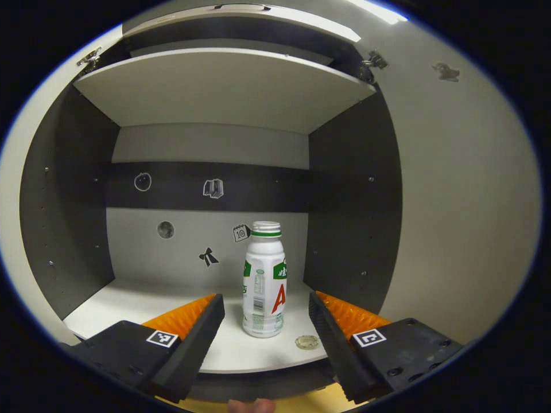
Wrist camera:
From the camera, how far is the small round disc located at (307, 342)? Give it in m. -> Roughly 0.205 m.
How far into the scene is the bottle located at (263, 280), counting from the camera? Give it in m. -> Roughly 0.216 m.
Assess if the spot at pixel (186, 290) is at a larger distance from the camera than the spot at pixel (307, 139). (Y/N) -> N.
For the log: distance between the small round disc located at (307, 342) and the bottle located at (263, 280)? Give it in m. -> Roughly 0.147 m.
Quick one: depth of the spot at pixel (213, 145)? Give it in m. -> Roughly 0.383 m.
